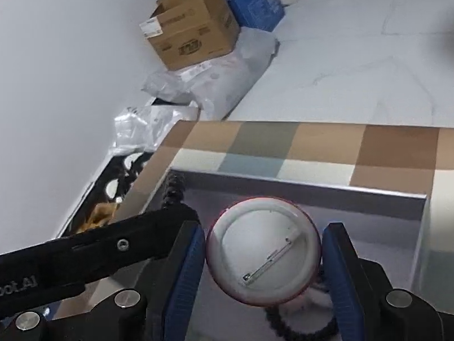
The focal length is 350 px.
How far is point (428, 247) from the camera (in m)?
0.196
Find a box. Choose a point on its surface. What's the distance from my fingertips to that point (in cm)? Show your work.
Where the fingertips would meet: pixel (267, 237), depth ~ 12.9 cm
Box: pixel (191, 27), depth ~ 107.3 cm
Forward = object depth - fingertip depth = 107.3 - 12.9 = 94.4 cm
Right of the fingertips ~ -24.0 cm
Down from the fingertips ~ -40.4 cm
Total distance = sqrt(forward**2 + right**2 + down**2) = sqrt(94.4**2 + (-24.0)**2 + (-40.4)**2) = 105.4 cm
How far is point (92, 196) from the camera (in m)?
1.018
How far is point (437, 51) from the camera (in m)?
0.940
